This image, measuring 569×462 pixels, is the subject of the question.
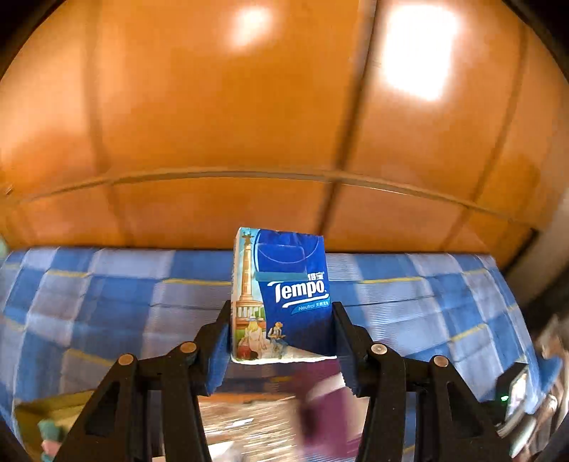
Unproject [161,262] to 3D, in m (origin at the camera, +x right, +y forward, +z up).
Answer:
(-0.222, 0.359, -0.027)

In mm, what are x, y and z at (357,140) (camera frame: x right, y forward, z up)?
(116, 291, 165)

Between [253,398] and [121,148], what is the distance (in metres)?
0.381

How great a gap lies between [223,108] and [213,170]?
0.100 meters

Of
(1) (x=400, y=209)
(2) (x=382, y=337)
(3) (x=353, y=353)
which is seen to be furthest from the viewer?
(1) (x=400, y=209)

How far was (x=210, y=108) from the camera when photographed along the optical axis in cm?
24.0

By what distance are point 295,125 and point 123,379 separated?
319 millimetres

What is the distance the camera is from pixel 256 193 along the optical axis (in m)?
0.348

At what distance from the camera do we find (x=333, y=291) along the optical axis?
1.181 ft

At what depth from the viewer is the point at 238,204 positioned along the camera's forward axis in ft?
1.177

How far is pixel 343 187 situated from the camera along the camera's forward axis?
35.2 centimetres

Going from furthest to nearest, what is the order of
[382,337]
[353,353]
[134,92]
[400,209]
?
1. [400,209]
2. [382,337]
3. [134,92]
4. [353,353]

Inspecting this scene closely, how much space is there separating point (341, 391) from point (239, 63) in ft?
1.207

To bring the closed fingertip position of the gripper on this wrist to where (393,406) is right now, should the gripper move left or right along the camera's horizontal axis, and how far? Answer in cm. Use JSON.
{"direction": "right", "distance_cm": 3.2}

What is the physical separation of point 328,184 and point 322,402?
31.1 centimetres

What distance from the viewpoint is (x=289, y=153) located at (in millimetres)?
304

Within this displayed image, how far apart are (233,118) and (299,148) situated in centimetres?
10.6

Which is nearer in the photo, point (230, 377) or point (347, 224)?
point (230, 377)

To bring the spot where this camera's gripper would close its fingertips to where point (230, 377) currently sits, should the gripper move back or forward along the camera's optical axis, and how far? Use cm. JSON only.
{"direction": "forward", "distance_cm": 11.0}

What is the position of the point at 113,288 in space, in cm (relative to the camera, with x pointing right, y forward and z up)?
(-30.2, 30.1, -7.3)

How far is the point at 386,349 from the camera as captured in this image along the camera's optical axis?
7.2 cm

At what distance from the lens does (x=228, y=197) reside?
0.346m

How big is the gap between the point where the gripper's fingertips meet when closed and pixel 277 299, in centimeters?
3.1

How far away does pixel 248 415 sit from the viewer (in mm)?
135

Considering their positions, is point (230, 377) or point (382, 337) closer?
point (230, 377)

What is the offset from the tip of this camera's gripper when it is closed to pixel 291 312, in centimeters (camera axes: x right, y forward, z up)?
(0.5, -3.1, 0.4)
